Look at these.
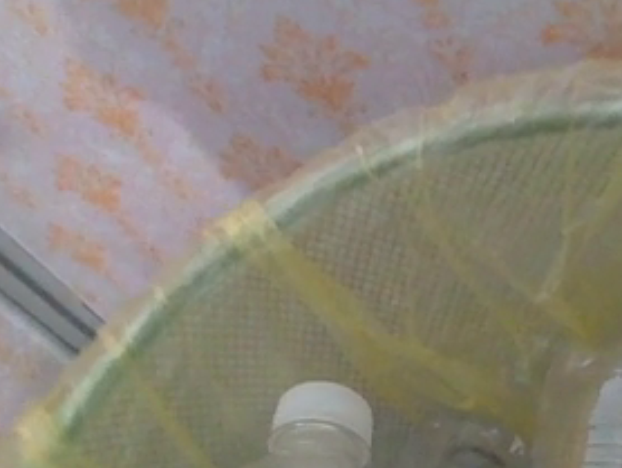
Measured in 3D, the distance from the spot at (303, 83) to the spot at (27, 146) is 22.3 centimetres.
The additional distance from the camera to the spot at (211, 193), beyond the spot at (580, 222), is 29.2 centimetres.
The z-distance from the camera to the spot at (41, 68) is 50.2 centimetres.
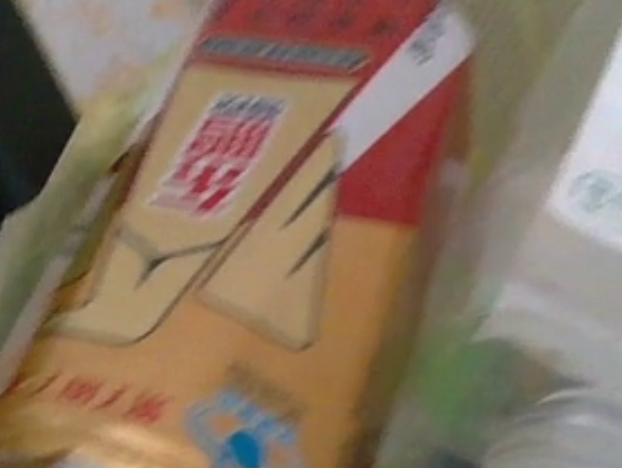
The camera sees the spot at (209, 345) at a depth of 13.6 centimetres.
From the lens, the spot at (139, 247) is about 15.0 centimetres away.
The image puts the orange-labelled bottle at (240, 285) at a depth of 14.4 centimetres.
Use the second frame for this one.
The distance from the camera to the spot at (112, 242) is 15.1 centimetres.
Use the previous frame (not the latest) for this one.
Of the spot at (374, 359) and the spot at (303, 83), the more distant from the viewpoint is the spot at (303, 83).
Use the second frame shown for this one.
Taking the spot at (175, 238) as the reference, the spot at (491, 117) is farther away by 12.5 centimetres.
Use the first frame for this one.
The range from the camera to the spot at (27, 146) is 57.3 centimetres.
